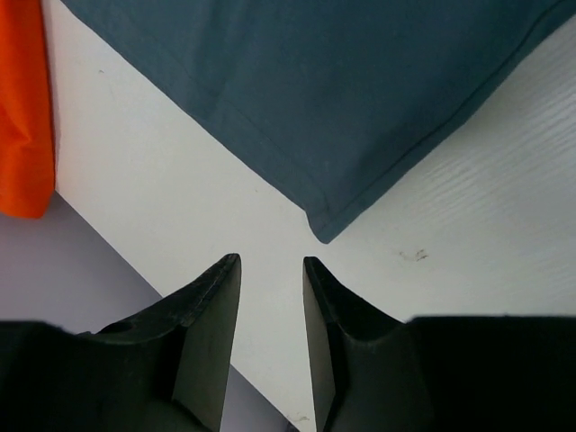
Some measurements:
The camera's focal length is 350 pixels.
TCP lateral offset to the slate blue-grey t-shirt at column 330, row 94: 1.2 inches right.
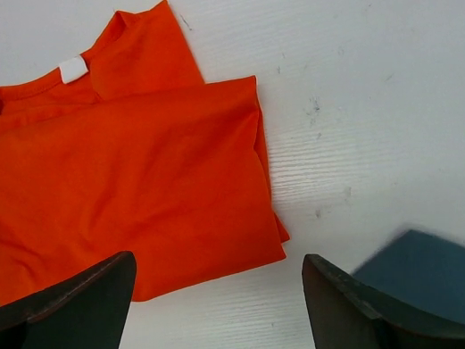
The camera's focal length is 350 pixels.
TCP lateral offset to the cloth at column 137, row 156: 2.8 inches left.
